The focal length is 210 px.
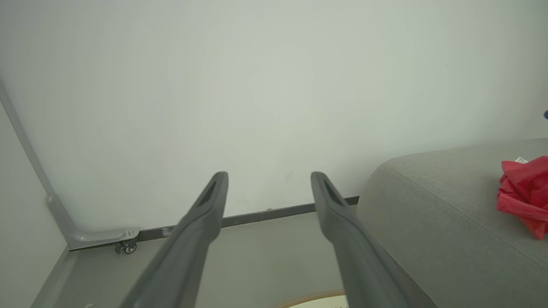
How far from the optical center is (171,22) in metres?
0.548

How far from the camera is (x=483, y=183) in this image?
1.679 feet

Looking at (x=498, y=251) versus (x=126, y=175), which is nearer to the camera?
(x=498, y=251)

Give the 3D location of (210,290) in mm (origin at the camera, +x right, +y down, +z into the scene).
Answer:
(-207, 407, 650)

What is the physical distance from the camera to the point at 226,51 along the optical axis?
0.612m

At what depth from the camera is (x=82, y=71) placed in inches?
21.58

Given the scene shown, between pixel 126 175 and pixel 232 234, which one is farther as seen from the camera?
pixel 232 234

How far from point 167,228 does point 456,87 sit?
135.9cm

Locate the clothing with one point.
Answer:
(524, 192)

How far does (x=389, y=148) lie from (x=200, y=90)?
82.3 centimetres

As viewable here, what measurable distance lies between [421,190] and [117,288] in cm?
96.9

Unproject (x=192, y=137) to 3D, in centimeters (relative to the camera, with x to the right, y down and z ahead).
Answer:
(-28.2, -8.5, 70.2)

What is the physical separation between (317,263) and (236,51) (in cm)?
76.5

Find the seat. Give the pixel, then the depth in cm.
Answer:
(436, 214), 50.6 cm

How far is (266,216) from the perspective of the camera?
3.055 feet

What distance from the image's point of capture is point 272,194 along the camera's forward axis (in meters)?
0.894

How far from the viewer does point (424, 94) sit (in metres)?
0.849

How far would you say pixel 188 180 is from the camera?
2.519 ft

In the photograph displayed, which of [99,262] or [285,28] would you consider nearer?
[285,28]
